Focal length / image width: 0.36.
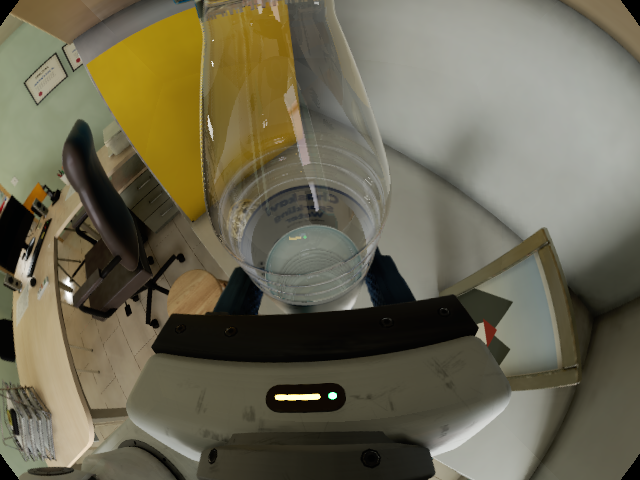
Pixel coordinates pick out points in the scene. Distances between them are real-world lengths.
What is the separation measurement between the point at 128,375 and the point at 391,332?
6.287 ft

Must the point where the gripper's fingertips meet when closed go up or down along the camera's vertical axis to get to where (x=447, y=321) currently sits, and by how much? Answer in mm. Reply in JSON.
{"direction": "down", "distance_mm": 17}

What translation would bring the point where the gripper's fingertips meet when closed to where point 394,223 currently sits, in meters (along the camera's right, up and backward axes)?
(0.122, 0.035, -0.188)

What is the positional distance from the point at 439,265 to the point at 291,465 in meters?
0.34

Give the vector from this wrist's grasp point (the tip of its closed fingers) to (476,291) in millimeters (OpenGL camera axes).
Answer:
(185, -50, -57)

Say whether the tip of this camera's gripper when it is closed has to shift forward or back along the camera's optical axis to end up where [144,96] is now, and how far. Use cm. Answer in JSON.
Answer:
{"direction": "forward", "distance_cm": 2.0}

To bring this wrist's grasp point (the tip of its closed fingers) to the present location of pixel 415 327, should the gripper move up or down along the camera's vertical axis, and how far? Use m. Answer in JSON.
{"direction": "down", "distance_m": 0.018}

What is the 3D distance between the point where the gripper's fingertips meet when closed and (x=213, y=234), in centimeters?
26.1

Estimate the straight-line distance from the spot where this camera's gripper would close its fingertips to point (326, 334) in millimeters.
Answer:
100

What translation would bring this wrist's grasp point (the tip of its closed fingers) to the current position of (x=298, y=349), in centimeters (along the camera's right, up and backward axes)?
(-0.1, -2.2, 10.2)

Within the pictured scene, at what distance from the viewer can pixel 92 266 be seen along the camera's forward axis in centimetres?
88.7

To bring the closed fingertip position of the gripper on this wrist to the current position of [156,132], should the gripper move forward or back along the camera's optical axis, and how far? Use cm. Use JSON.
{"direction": "forward", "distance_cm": 6.4}

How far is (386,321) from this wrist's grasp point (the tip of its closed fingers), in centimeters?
10.0

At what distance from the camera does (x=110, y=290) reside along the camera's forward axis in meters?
0.82

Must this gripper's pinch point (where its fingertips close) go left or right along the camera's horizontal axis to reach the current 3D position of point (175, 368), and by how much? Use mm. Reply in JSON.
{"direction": "left", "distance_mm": 38}

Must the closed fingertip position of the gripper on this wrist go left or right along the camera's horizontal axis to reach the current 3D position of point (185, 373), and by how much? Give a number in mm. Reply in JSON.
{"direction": "left", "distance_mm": 33}

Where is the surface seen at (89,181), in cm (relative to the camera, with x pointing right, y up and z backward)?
(-83.1, 21.1, -52.0)

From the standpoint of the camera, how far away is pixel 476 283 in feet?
0.72

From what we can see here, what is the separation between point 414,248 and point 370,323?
29.0 centimetres

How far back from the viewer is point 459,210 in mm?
359
